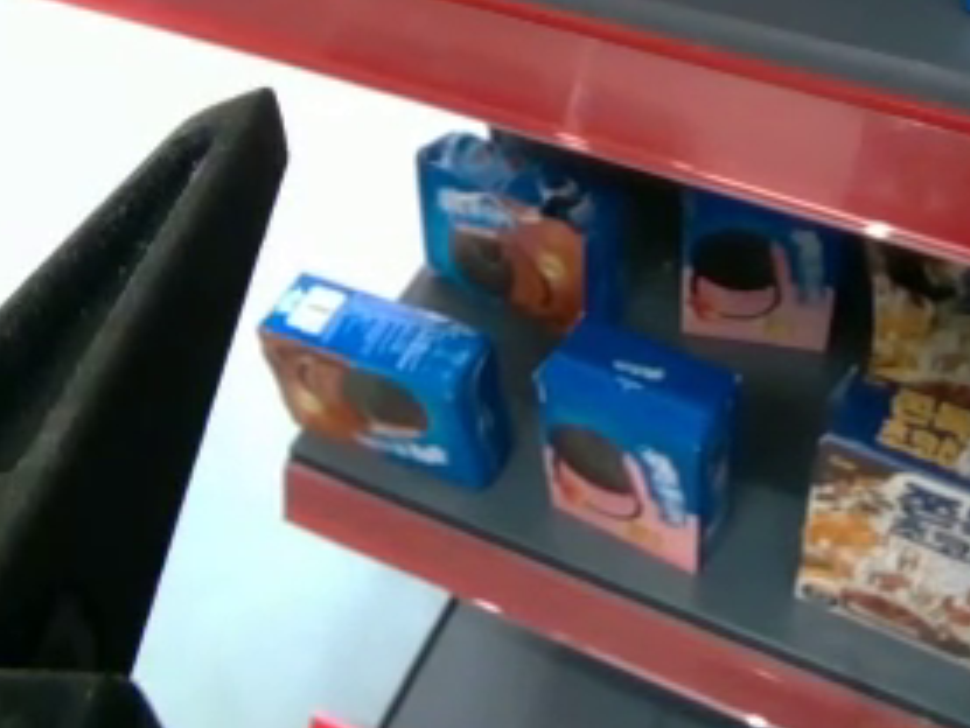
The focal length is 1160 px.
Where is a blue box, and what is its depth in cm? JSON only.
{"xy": [383, 369], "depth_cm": 64.4}
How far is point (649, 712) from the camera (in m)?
0.946
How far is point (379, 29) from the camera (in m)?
0.374
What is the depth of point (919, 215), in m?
0.323
